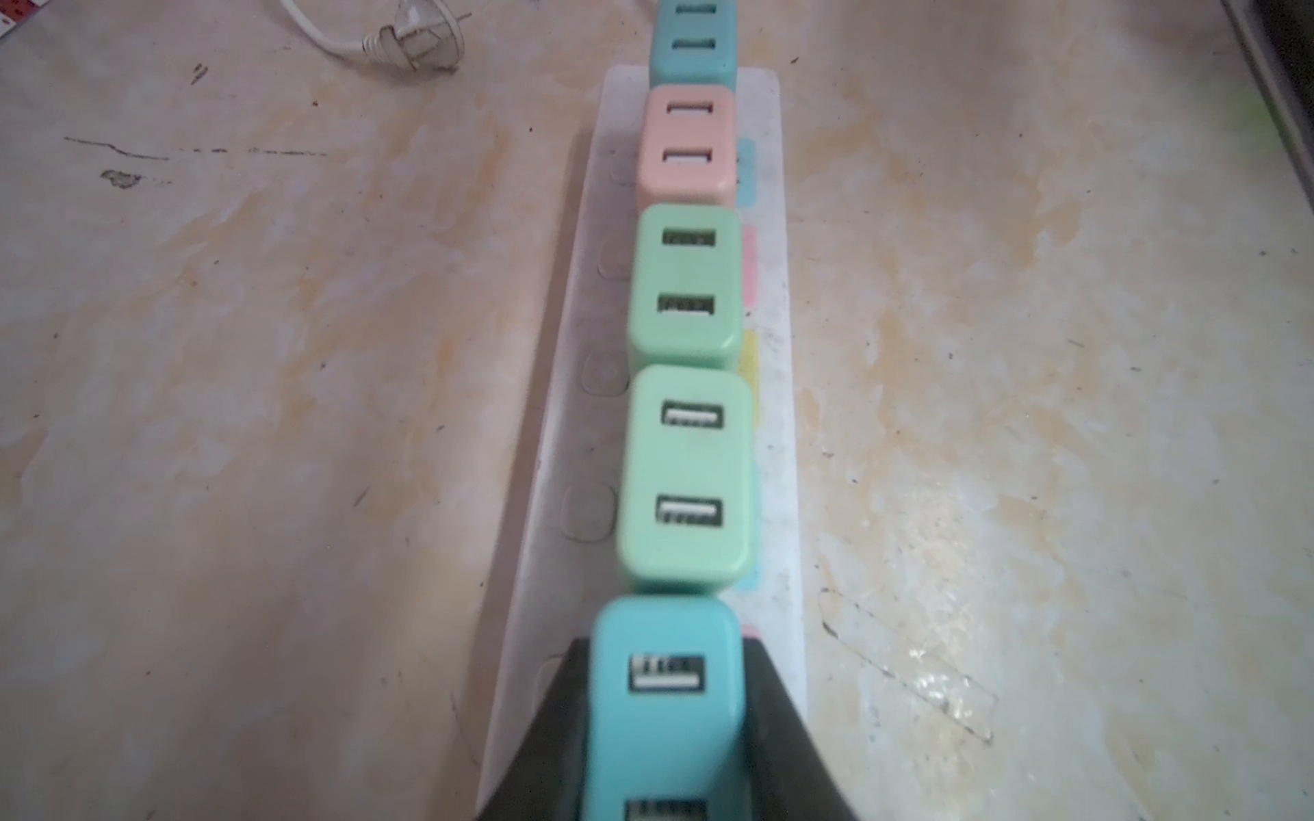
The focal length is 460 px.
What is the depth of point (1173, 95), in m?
0.234
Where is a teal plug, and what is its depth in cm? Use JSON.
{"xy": [664, 633], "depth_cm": 7.3}
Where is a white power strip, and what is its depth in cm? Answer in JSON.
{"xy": [775, 440], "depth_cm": 13.9}
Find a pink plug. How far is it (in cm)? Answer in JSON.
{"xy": [686, 142], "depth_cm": 12.4}
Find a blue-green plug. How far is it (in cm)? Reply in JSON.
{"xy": [693, 43], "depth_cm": 14.1}
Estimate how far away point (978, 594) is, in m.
0.147
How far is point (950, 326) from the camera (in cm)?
18.5
